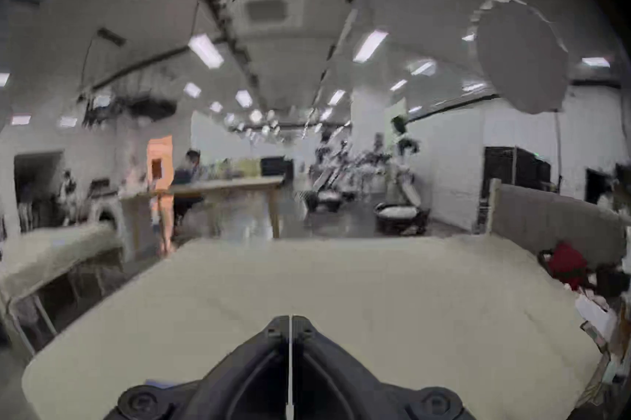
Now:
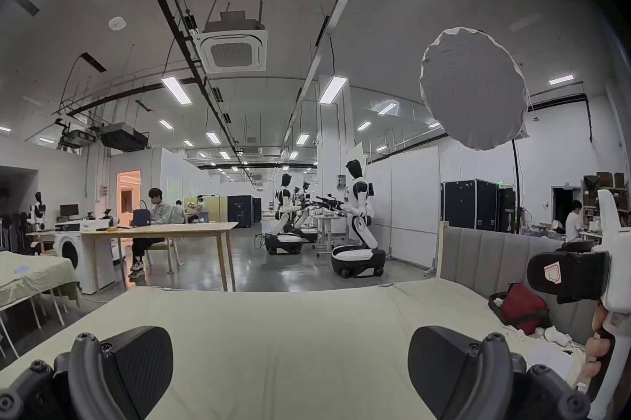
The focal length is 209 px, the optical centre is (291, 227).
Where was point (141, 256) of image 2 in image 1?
[181, 217]
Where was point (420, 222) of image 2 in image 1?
[462, 183]
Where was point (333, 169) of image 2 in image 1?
[369, 128]
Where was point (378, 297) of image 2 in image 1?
[439, 246]
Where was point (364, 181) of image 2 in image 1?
[409, 138]
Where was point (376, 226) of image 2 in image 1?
[418, 185]
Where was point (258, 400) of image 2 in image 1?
[366, 336]
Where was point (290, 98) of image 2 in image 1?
[321, 57]
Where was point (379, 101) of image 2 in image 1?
[413, 61]
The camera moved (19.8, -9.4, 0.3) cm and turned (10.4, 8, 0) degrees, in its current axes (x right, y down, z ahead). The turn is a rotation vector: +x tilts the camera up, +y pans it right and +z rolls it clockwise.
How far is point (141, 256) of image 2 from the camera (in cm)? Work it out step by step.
Same point in image 1: (181, 217)
Lens distortion: too large to triangulate
Estimated depth ≈ 236.6 cm
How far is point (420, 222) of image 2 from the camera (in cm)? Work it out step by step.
Same point in image 1: (462, 183)
Lens distortion: too large to triangulate
Estimated depth ≈ 266.8 cm
